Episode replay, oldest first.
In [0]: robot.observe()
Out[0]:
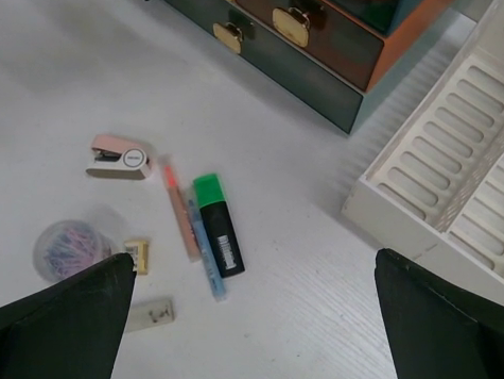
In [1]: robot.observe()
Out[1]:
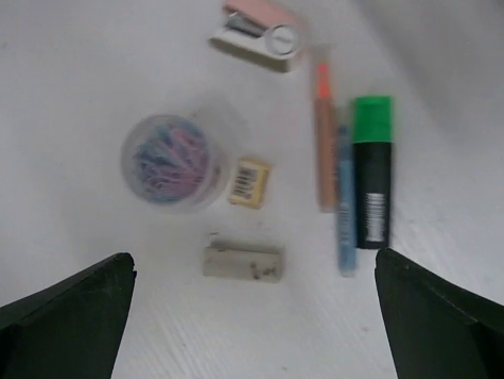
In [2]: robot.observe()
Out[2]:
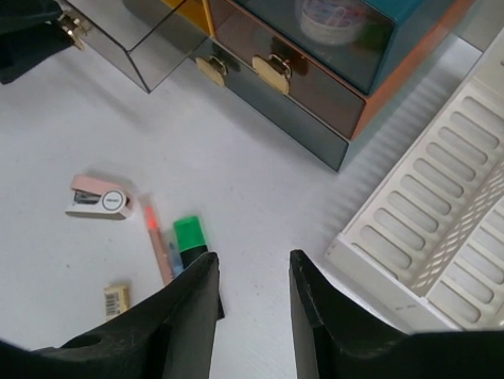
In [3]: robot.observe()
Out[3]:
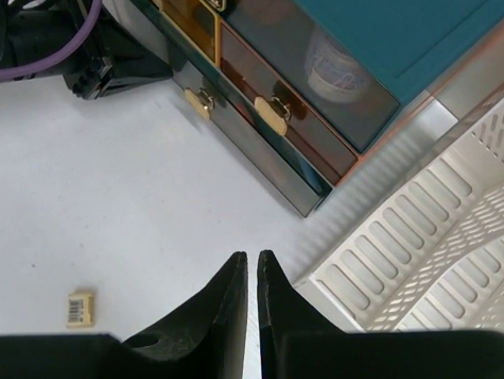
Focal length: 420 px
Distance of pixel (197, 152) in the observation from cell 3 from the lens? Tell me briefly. 475 mm, roughly.
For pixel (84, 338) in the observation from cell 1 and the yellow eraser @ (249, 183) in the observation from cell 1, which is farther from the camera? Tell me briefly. The yellow eraser @ (249, 183) in the observation from cell 1 is the more distant one.
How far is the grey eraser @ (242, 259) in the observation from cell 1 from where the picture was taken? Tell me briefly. Roughly 291 mm from the viewpoint.
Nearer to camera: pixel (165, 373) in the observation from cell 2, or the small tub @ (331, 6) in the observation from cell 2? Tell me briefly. Closer: pixel (165, 373) in the observation from cell 2
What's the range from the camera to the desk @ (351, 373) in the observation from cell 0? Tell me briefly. Looks like 370 mm.
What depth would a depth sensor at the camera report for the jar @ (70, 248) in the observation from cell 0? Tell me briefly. About 380 mm from the camera.
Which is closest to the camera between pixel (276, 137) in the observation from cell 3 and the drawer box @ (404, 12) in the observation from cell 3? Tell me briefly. The nearer one is the drawer box @ (404, 12) in the observation from cell 3.
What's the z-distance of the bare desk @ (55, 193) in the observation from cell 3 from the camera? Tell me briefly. The depth is 447 mm.
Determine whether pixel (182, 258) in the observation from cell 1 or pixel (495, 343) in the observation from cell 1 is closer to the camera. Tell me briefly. It's pixel (495, 343) in the observation from cell 1.
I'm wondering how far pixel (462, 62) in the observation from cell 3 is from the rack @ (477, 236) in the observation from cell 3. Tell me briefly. Close to 165 mm.
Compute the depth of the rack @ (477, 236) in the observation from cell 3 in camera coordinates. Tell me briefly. The rack @ (477, 236) in the observation from cell 3 sits about 381 mm away.
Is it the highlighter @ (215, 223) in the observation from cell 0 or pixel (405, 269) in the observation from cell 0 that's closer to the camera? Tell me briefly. Pixel (405, 269) in the observation from cell 0, it seems.
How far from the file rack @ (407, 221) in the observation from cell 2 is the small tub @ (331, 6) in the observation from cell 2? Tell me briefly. About 244 mm apart.
